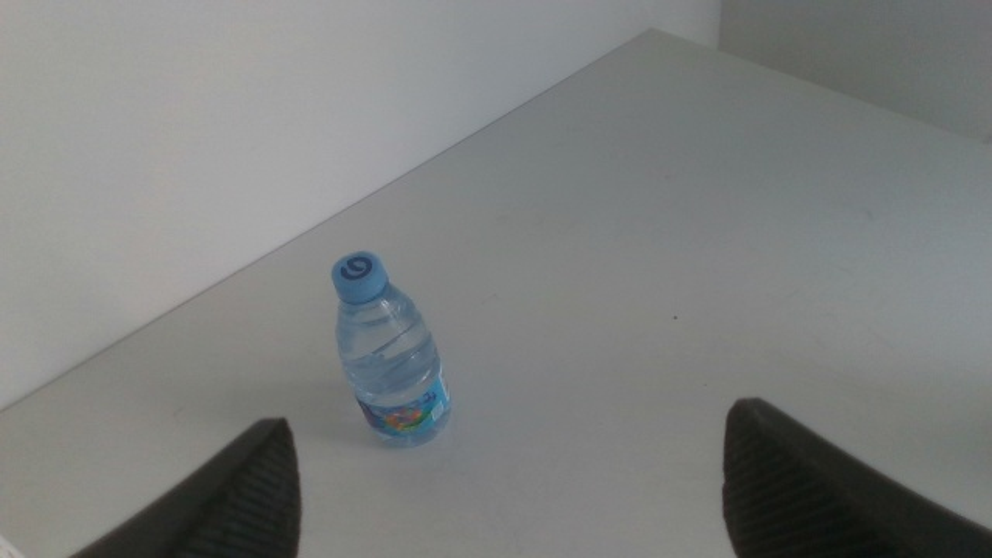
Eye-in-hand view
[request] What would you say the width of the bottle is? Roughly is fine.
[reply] 6 cm
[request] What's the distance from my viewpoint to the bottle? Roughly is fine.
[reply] 45 cm
